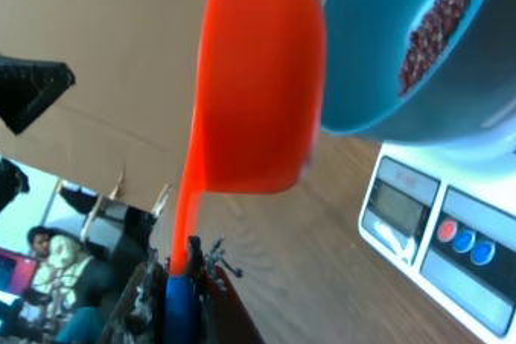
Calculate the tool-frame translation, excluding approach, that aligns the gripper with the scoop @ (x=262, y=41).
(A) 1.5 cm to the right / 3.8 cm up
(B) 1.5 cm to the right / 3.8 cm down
(A)
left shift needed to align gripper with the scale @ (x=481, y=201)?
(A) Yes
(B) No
(B)
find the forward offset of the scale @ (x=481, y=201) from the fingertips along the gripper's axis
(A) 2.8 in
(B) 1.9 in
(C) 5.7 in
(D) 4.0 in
(C)
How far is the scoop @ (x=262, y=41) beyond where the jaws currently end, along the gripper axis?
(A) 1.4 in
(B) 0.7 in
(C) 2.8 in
(A)
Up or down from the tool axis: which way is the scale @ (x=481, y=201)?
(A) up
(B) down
(B)
